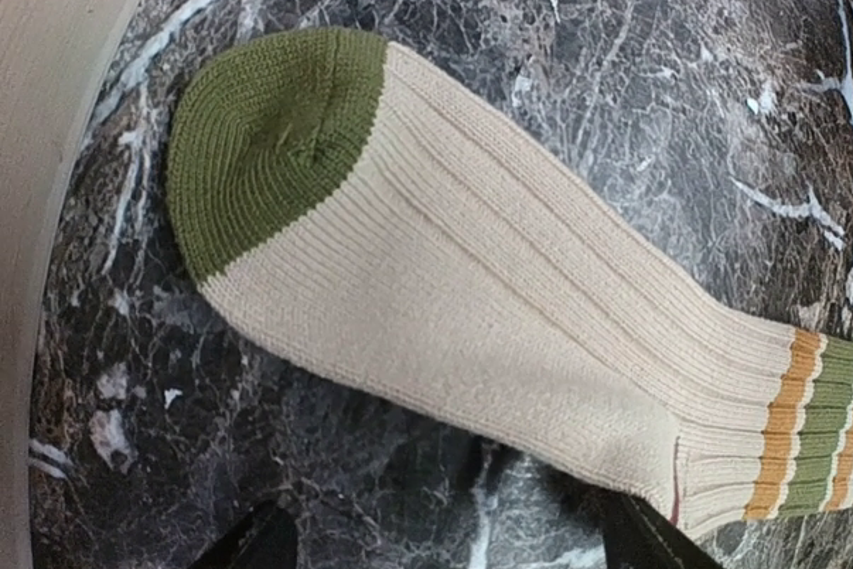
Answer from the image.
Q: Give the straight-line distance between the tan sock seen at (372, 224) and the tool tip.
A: about 6.6 cm
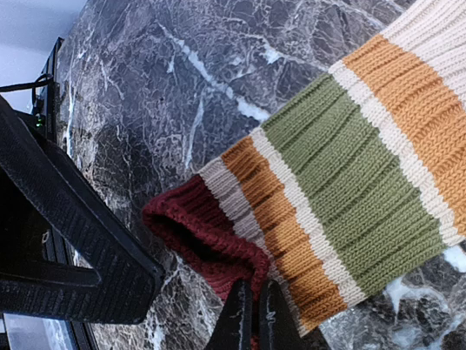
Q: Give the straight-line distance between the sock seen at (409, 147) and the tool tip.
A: about 6.8 cm
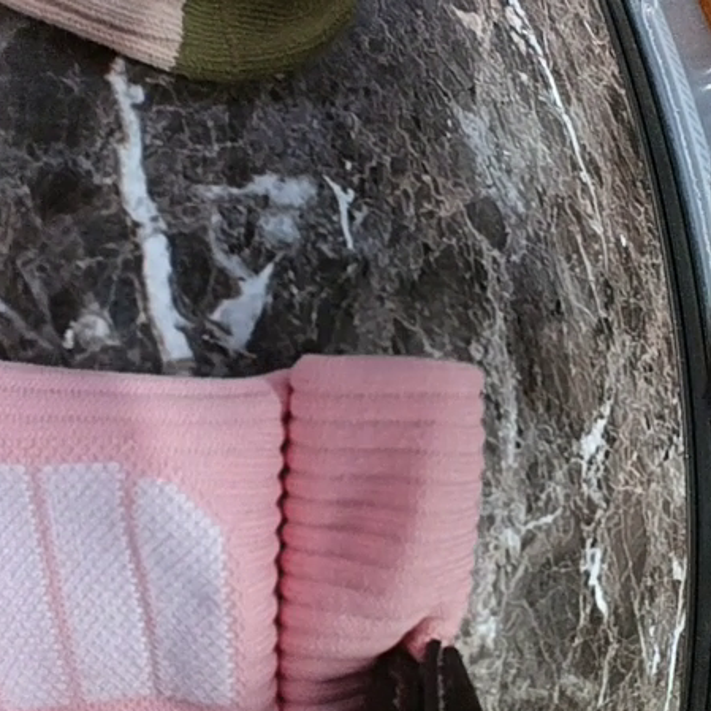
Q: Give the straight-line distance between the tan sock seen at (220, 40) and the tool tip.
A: about 13.5 cm
